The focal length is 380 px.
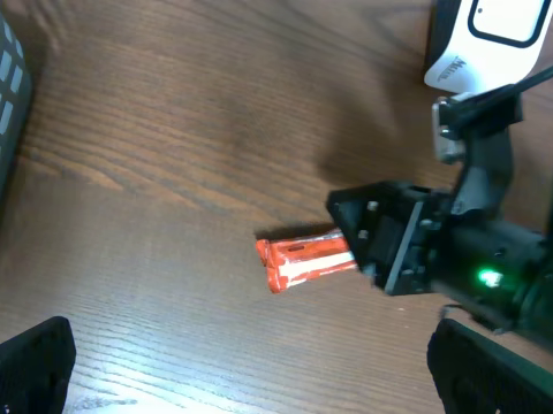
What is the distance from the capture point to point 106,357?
32.6cm

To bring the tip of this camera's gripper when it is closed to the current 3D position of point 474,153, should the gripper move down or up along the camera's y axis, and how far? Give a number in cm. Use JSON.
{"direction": "up", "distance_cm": 6.6}

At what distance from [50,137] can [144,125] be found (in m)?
0.09

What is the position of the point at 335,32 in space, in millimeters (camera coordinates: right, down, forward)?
(63, -187, 404)

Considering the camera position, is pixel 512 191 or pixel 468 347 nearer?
pixel 468 347

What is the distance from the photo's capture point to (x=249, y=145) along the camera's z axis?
0.37 m

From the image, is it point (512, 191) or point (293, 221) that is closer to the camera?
point (293, 221)

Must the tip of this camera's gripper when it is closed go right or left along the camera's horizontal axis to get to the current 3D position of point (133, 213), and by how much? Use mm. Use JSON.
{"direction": "left", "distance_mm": 128}

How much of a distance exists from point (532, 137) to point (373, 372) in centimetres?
31.0

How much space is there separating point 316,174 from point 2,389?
33.4 cm

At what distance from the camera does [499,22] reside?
0.36 meters

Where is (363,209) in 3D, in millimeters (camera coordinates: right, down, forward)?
(61, 2, 272)

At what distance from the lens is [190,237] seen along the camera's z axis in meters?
0.35

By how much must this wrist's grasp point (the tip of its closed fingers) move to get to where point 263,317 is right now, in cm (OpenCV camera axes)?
(-0.5, 7.2, 26.0)

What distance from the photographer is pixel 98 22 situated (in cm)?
36.0

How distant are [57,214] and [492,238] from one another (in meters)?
0.34

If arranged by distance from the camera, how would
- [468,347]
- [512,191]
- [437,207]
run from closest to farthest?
[468,347]
[437,207]
[512,191]

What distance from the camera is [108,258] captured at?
336 millimetres

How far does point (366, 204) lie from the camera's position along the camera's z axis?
26.8 centimetres

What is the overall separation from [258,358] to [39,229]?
23.6 centimetres

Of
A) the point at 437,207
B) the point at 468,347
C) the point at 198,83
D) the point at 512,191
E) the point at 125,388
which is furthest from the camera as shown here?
the point at 512,191

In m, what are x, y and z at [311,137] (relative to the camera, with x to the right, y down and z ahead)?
(0.035, -0.071, 0.385)

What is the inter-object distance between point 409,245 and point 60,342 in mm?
193

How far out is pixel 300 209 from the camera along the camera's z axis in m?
0.37

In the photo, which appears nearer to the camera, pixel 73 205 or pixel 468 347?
pixel 468 347

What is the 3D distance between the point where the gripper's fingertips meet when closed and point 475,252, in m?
0.17

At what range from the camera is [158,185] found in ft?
1.15
